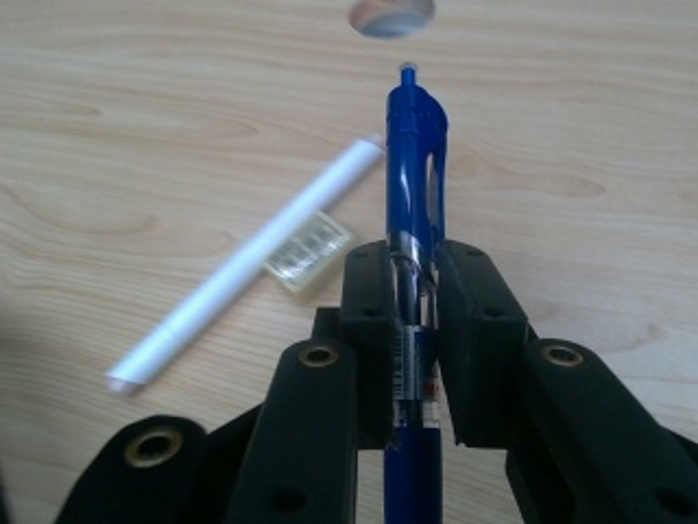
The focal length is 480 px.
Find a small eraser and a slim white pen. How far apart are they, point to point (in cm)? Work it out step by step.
Small eraser: pixel (304, 260), depth ≈ 18.1 cm
Slim white pen: pixel (182, 328), depth ≈ 17.7 cm
Difference in the image plane ≈ 5.2 cm
Depth difference = 18.1 - 17.7 = 0.4 cm
Straight-line distance = √(difference in the image plane² + depth difference²) = √(5.2² + 0.4²) = 5.2 cm
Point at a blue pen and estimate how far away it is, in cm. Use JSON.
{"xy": [413, 278], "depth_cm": 10.2}
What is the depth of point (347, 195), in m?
0.210
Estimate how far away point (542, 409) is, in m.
0.066
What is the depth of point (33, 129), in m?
0.263
